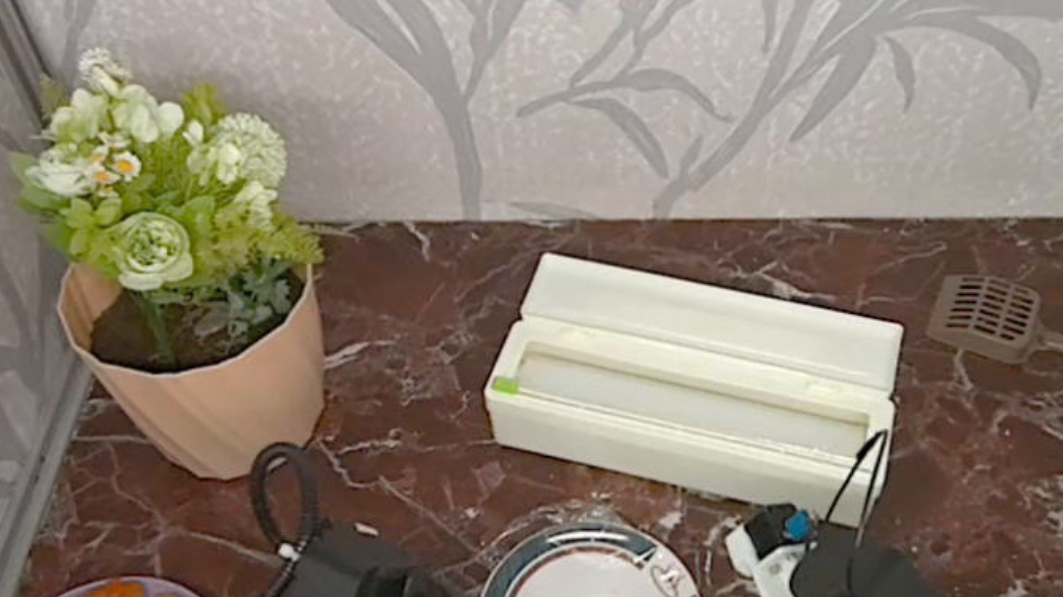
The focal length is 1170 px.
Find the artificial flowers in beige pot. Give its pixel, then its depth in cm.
(188, 292), 92.8 cm
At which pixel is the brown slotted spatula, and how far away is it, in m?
(992, 315), 1.127 m
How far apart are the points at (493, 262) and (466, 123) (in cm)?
14.5
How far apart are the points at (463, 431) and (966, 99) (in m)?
0.593
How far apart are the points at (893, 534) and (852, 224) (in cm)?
37.8
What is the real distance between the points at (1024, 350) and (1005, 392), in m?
0.051
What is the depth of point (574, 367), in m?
1.042
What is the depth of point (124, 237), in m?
0.829
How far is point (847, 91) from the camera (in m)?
1.160
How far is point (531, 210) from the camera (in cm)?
125.6
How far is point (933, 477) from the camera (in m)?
1.046
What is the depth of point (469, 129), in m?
1.183
